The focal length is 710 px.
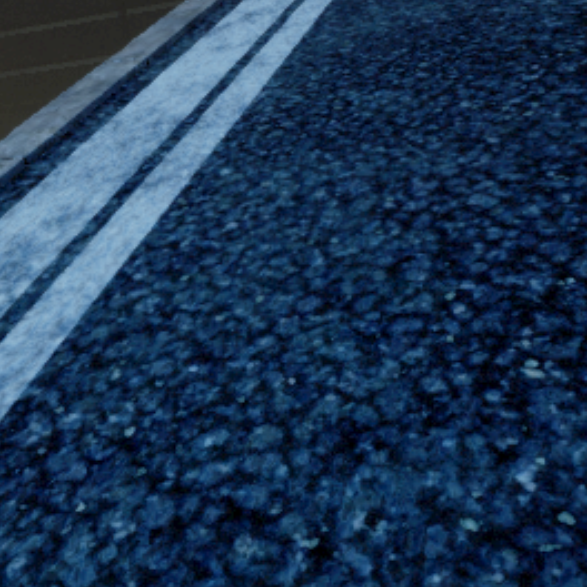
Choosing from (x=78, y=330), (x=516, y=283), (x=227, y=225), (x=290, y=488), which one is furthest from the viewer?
(x=227, y=225)

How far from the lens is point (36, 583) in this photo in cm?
108

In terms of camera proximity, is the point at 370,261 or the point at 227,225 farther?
the point at 227,225

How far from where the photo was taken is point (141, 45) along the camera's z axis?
4.17m

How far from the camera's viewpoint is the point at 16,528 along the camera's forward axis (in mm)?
1193

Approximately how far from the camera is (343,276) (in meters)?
1.72

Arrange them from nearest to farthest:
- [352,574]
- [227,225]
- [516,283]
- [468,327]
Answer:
[352,574]
[468,327]
[516,283]
[227,225]

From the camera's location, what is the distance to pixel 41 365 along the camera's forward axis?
163 cm

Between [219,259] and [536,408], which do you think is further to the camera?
[219,259]

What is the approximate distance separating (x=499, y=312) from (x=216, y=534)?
2.46 ft

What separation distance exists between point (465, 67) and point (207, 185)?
113 centimetres

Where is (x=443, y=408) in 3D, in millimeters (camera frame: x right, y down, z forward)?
(267, 211, 1272)

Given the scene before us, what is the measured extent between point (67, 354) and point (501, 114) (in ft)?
5.07

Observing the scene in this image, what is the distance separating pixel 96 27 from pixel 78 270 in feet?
58.7

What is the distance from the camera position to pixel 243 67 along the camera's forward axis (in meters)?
3.45

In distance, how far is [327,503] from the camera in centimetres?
112

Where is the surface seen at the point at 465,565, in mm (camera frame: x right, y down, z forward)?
(246, 392, 981)

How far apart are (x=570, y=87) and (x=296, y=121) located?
91cm

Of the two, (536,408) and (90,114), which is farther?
(90,114)

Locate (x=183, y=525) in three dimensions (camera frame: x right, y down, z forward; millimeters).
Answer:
(-184, 390, 1134)

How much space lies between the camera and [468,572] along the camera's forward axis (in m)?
0.97

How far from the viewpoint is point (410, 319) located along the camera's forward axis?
1.53 metres

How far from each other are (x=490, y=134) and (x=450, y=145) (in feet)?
0.41
